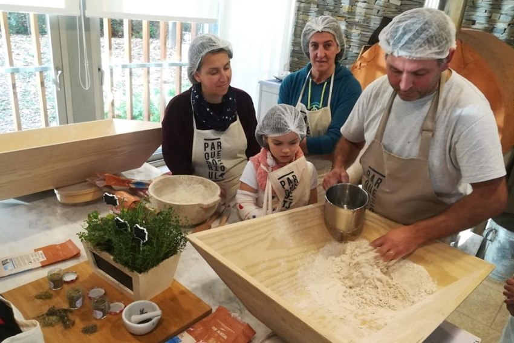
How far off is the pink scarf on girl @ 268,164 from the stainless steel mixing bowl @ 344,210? Close to 0.34 meters.
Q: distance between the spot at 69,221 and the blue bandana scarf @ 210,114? Around 0.62 meters.
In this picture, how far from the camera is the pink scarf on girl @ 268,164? Estimated at 1.80 meters.
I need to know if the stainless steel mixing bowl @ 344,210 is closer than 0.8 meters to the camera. No
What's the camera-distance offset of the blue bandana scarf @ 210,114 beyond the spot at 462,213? Something like 0.46 meters.
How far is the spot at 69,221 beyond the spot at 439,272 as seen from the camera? I'd say 0.27 meters.
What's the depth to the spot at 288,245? 1.60 meters or so.
